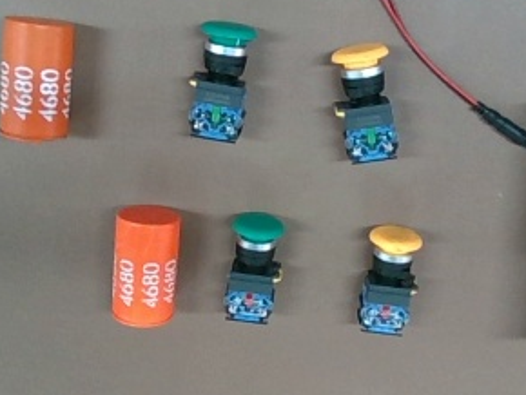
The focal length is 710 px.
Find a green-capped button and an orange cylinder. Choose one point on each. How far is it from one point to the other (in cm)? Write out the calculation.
Green-capped button: at (229, 33), depth: about 46.0 cm
Orange cylinder: at (37, 42), depth: about 45.6 cm
Offset in the image plane: about 12.5 cm
Depth offset = 46.0 - 45.6 = 0.4 cm
Total distance = sqrt(offset in the image plane^2 + depth offset^2) = sqrt(12.5^2 + 0.4^2) = 12.5 cm
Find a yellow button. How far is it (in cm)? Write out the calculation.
Location: (367, 55)
Edge pixels: (332, 57), (383, 57)
Size in the image = 383 - 332 = 51 px
Real size: about 3.4 cm
Depth = focal length * real size / size in the image = 710 * 3.4 / 51 = 47.3 cm
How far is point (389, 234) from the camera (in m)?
0.516
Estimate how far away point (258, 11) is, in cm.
48.9
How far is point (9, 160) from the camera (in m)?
0.522
